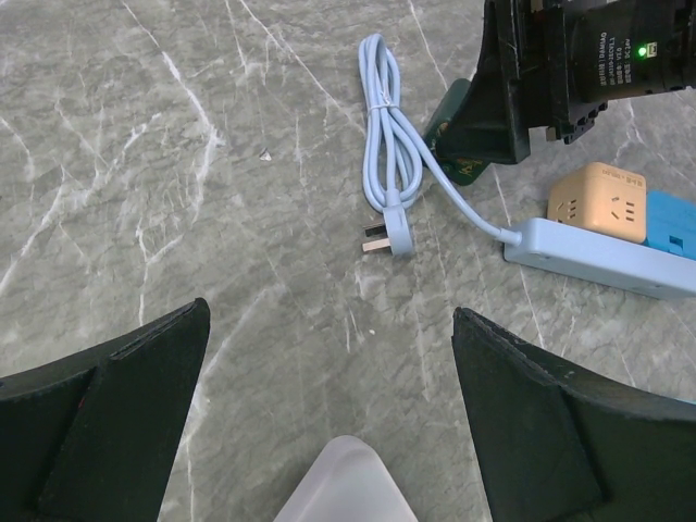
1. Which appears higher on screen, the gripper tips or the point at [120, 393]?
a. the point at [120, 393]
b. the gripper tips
b
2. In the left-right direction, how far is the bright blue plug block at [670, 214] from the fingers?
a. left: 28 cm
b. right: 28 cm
b
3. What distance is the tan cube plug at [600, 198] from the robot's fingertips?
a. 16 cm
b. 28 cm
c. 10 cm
b
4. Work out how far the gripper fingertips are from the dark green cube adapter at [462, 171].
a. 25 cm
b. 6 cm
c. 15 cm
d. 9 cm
a
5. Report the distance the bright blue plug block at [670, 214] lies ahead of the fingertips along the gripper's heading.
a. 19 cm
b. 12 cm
a
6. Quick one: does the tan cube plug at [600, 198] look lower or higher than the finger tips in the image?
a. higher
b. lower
a
